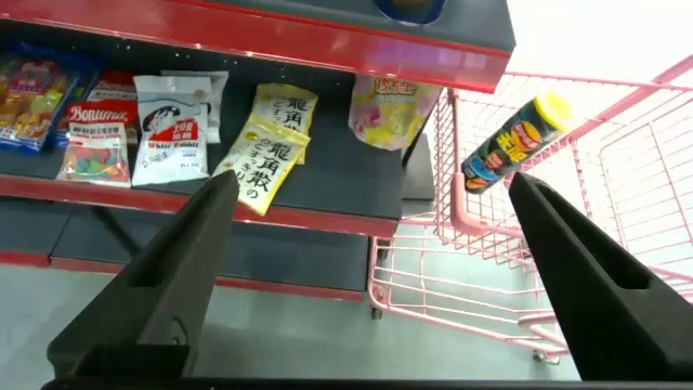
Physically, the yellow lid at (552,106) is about 61 millimeters in length.
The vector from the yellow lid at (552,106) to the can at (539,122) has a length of 25 millimeters.
